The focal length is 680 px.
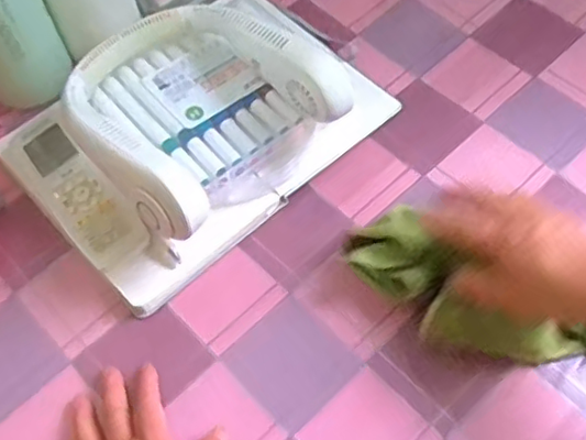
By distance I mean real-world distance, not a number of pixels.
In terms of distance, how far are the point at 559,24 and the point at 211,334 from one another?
43.2 cm

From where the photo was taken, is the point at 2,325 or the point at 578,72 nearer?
the point at 2,325

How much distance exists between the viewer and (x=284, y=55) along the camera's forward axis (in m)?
0.505

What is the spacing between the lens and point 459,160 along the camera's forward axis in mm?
553

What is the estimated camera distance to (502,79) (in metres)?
0.611

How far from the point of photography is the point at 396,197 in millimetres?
540

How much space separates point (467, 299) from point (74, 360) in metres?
0.280

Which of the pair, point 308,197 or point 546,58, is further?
point 546,58

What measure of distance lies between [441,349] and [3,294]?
32.9 cm

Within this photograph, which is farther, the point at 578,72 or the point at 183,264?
the point at 578,72

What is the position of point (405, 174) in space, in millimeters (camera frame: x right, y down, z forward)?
(91, -37, 550)

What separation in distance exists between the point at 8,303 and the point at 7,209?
0.288ft

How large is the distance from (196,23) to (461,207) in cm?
27.3

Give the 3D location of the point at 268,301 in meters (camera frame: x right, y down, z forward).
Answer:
(-0.018, 0.061, 0.501)

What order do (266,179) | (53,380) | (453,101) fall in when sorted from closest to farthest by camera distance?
1. (53,380)
2. (266,179)
3. (453,101)

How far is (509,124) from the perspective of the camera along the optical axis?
61.0 centimetres

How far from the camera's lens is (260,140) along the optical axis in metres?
0.539

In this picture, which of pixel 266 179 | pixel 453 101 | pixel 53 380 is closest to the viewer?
pixel 53 380

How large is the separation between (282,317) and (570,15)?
15.88 inches

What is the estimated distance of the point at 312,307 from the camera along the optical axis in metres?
0.497

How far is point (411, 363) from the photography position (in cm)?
47.0

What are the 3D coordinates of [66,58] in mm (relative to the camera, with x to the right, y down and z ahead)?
(-209, -148, 625)

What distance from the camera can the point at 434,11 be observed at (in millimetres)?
649
